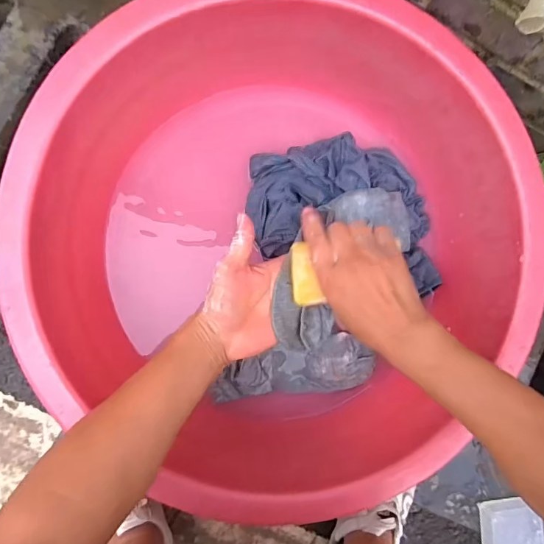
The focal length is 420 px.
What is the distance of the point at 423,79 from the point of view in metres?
0.451

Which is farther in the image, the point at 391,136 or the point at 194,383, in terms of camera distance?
the point at 391,136

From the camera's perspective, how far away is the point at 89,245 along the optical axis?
1.571 feet

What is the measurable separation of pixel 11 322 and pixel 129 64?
0.268 meters

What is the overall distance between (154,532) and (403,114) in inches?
22.28

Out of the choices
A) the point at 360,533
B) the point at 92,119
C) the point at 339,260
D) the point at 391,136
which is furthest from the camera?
the point at 391,136

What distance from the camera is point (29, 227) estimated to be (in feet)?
1.308

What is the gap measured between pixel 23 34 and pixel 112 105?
22.0 centimetres

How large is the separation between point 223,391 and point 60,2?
541 millimetres

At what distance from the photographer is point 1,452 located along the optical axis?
1.747 ft

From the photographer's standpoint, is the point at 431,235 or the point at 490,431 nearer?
the point at 490,431

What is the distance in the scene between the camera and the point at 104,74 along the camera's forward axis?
0.403m

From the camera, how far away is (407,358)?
0.348 metres

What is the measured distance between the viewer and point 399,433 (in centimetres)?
45.2

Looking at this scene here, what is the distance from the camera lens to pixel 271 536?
0.557 m

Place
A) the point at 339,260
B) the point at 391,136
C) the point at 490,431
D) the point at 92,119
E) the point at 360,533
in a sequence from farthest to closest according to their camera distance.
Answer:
the point at 391,136, the point at 360,533, the point at 92,119, the point at 339,260, the point at 490,431

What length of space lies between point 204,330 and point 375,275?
6.26 inches

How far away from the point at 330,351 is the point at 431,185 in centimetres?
25.8

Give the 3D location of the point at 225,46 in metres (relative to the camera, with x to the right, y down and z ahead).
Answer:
(-0.049, -0.245, 0.455)

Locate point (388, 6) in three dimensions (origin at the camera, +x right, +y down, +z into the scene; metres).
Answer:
(0.120, -0.270, 0.418)

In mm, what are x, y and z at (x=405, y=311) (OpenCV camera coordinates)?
(115, 34, 354)

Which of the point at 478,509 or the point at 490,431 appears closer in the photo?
the point at 490,431

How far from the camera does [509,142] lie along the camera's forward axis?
0.426 meters
